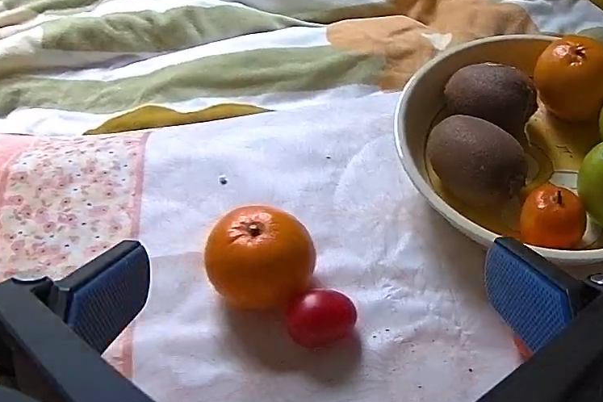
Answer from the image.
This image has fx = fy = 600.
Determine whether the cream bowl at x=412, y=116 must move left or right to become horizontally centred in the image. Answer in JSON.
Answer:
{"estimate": "left"}
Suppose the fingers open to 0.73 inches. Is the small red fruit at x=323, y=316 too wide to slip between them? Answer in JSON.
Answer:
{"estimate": true}
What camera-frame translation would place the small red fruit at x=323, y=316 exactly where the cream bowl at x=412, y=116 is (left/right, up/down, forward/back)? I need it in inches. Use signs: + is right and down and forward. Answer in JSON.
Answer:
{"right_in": 2.2, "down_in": -3.8, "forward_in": 3.8}
